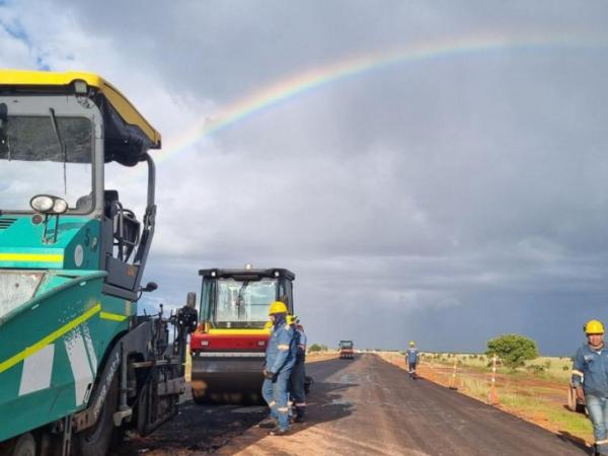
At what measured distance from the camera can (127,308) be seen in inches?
255

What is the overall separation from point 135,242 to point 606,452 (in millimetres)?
6559

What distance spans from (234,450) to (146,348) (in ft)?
7.07

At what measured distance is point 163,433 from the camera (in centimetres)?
931

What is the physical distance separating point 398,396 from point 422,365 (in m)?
36.2

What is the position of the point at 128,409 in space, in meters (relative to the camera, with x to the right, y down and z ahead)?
(-1.77, 1.83, 6.34)

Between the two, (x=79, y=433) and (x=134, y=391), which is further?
(x=134, y=391)

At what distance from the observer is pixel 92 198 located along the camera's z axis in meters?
5.70

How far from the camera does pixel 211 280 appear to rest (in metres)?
13.2

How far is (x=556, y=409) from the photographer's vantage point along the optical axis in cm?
1689

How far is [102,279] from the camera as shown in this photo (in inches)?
205

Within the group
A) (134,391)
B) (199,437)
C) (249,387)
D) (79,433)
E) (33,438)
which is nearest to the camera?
(33,438)

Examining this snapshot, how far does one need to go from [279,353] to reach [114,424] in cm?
403

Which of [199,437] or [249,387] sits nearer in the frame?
[199,437]

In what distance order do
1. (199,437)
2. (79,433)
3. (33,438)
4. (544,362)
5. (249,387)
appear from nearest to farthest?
(33,438) < (79,433) < (199,437) < (249,387) < (544,362)

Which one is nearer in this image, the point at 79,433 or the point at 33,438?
the point at 33,438

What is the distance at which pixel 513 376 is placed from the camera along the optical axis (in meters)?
35.3

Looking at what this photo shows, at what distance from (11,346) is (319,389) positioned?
57.3 feet

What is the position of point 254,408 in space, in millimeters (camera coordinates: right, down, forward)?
(-1055, 3883, 13492)

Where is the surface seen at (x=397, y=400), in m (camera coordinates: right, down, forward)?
(2.54, 4.69, 17.06)

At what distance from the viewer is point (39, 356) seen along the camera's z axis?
413 cm

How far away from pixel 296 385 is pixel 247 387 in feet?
3.08

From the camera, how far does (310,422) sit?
38.2 ft
